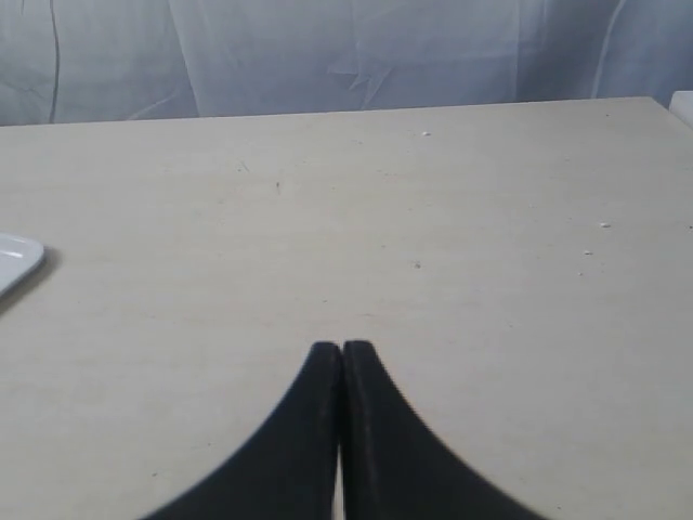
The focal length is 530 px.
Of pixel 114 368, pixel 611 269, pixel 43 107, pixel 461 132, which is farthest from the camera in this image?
pixel 43 107

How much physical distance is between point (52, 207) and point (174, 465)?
339mm

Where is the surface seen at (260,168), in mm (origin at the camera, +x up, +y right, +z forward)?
(73, -90, 571)

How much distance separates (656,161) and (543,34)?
0.946 feet

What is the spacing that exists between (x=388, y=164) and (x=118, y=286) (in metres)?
0.289

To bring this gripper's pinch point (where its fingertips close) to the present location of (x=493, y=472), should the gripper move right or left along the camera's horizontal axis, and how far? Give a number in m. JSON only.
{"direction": "right", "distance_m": 0.077}

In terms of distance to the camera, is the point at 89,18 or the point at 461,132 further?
the point at 89,18

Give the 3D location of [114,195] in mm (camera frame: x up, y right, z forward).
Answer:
(41, -232, 539)

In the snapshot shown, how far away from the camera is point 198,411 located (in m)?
0.319

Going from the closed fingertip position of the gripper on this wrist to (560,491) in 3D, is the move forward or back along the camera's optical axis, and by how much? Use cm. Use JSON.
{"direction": "forward", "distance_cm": 14.7}

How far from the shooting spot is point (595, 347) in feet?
1.120

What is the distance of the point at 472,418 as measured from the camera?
304 millimetres

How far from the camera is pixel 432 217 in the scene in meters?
0.475

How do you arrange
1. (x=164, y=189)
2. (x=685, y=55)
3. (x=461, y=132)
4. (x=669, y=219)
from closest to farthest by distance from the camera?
(x=669, y=219) → (x=164, y=189) → (x=461, y=132) → (x=685, y=55)

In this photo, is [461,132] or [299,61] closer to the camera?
[461,132]

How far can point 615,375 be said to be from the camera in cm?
32.3

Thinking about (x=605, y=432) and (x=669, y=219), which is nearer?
(x=605, y=432)

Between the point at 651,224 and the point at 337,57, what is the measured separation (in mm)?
488

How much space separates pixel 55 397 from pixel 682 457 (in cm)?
35.9

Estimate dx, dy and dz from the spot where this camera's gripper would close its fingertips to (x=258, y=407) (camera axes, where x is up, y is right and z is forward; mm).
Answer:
(-70, -51, 198)

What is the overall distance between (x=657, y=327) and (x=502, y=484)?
0.531 feet

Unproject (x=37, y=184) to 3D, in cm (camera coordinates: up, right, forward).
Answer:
(5.5, -32.4, 56.7)

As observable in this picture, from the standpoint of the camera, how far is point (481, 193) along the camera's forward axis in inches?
19.81

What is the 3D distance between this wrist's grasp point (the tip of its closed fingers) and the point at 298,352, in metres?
0.237

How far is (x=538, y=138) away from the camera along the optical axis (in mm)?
592

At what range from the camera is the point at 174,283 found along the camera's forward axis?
0.419 m

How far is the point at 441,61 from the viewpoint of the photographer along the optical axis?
76.5cm
